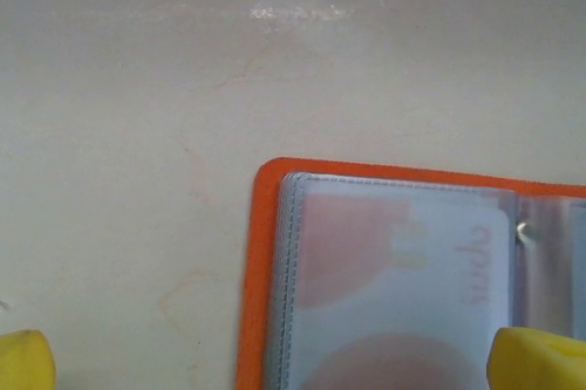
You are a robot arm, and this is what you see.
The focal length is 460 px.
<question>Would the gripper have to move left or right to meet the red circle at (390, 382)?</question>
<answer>right</answer>
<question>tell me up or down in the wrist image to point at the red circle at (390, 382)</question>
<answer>down</answer>
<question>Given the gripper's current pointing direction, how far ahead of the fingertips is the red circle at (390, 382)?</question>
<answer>0.016 meters</answer>
